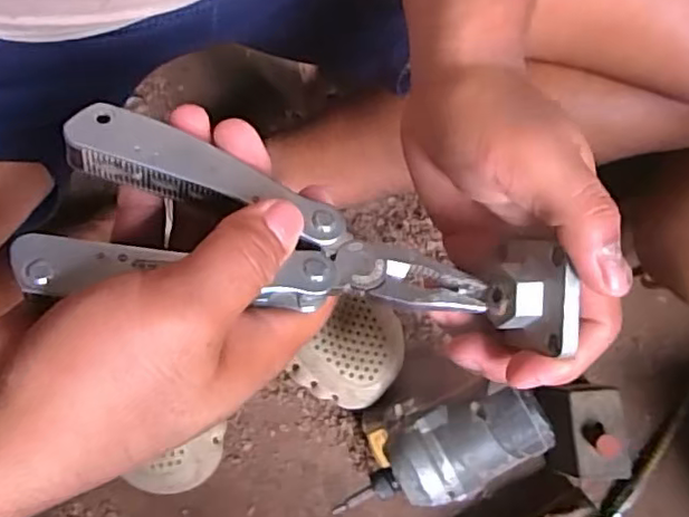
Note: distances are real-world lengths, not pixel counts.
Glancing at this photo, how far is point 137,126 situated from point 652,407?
58.6 cm

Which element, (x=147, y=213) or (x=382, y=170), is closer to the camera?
(x=147, y=213)

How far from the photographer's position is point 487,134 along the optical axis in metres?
0.233

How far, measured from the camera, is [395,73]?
1.380ft

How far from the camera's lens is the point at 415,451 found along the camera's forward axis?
406 millimetres

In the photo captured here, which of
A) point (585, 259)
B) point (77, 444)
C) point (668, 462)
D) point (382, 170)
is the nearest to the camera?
point (77, 444)

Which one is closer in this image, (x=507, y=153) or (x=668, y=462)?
(x=507, y=153)

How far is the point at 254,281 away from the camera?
0.202 m

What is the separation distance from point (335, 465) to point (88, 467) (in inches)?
18.86

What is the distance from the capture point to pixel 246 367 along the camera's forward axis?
0.669 feet

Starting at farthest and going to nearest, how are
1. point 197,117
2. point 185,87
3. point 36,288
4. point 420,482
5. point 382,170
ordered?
1. point 185,87
2. point 382,170
3. point 420,482
4. point 197,117
5. point 36,288

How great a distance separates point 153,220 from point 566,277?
0.507 feet

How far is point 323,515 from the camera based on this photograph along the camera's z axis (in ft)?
2.047

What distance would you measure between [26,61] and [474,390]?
12.54 inches

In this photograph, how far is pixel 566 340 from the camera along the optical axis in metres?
0.234

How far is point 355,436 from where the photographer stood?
25.04 inches

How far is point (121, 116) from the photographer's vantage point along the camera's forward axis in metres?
0.234

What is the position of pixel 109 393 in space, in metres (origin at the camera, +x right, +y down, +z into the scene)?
(-0.063, 0.036, 0.175)

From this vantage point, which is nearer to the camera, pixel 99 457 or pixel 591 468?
pixel 99 457

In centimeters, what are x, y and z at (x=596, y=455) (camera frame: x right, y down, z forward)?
(21.4, 16.6, 55.5)

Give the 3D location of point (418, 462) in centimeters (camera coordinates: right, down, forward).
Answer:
(4.5, 12.6, 40.3)

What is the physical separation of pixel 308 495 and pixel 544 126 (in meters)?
0.494
